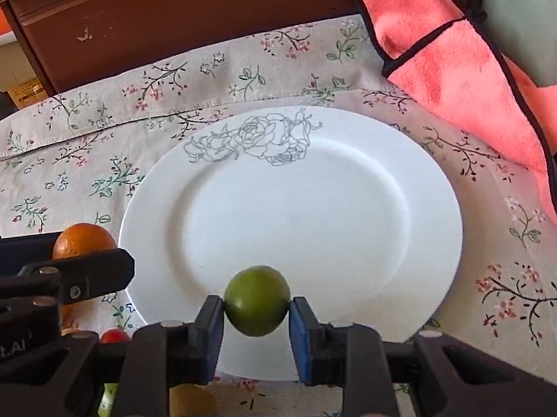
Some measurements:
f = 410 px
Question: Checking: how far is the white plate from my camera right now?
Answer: Approx. 25.7 cm.

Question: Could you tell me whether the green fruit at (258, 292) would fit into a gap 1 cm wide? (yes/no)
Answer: No.

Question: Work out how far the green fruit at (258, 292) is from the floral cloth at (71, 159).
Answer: Approx. 27.7 cm.

